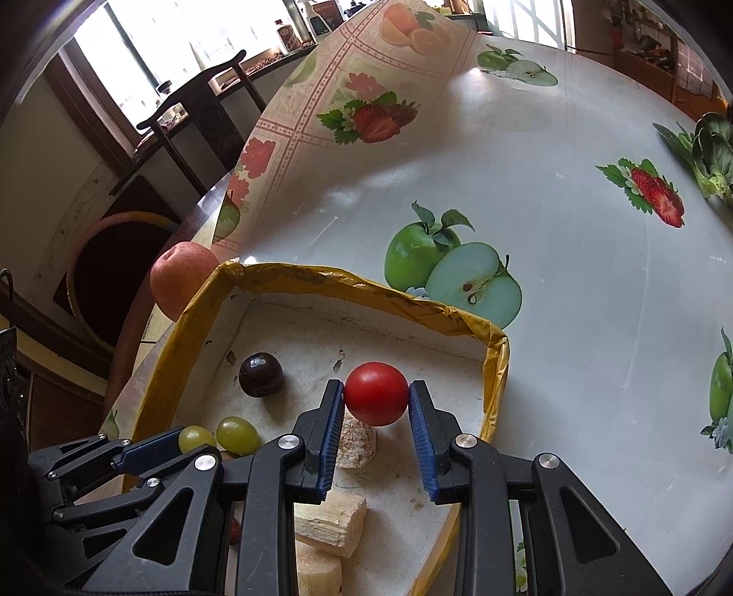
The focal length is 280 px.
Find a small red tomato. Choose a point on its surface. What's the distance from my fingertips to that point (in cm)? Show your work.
Where the fingertips would meet: at (376, 393), depth ~ 12.9 cm
Small red tomato: at (375, 389), depth ~ 11.2 cm
Forward = object depth - fingertip depth = 11.2 - 12.9 = -1.7 cm
Right of the fingertips ~ -0.1 cm
Down from the fingertips ~ -0.7 cm
Total distance = sqrt(forward**2 + right**2 + down**2) = sqrt((-1.7)**2 + (-0.1)**2 + (-0.7)**2) = 1.8 cm
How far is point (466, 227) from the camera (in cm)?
16.7
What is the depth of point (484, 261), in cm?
15.8
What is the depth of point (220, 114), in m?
0.696
